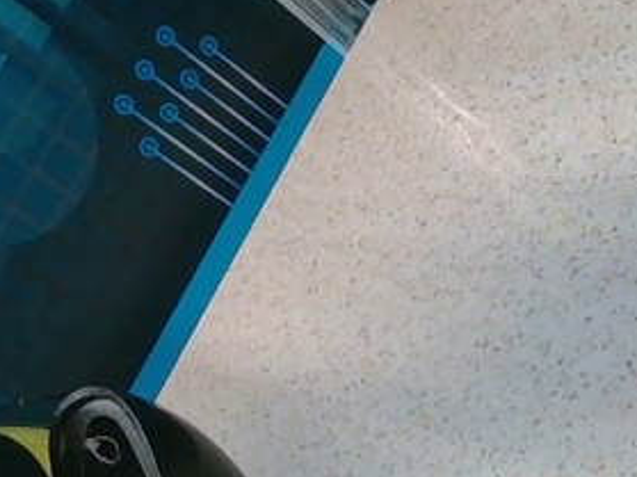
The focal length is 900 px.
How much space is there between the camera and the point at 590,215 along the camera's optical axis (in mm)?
468

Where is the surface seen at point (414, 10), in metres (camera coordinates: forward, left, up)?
(0.755, -0.076, 0.186)

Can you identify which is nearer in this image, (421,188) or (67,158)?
(421,188)

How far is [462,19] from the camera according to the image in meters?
0.687

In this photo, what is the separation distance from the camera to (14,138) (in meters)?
0.725

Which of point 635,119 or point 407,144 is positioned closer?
point 635,119

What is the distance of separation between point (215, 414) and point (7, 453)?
54.2 cm

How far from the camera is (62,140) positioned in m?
0.748

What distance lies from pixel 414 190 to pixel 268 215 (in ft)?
0.587

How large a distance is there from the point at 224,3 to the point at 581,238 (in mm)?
476

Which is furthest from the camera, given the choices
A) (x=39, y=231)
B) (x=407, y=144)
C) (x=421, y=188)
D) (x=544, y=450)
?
(x=39, y=231)

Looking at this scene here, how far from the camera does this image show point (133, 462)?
0.302 ft

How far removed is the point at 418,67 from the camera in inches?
27.32

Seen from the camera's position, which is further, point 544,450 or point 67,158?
point 67,158

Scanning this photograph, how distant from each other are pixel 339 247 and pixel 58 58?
30.4cm

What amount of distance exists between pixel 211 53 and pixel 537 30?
0.327m

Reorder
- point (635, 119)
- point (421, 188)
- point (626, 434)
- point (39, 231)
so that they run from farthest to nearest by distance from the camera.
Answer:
point (39, 231) → point (421, 188) → point (635, 119) → point (626, 434)

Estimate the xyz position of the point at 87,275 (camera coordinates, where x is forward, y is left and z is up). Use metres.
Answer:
(0.761, 0.201, -0.032)

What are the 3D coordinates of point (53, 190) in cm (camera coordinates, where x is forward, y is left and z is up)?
(74.4, 22.6, 4.1)

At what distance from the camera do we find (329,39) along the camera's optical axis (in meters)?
0.878

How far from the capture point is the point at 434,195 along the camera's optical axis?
58.2cm

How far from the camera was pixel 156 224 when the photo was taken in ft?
2.607

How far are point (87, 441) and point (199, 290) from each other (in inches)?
27.31
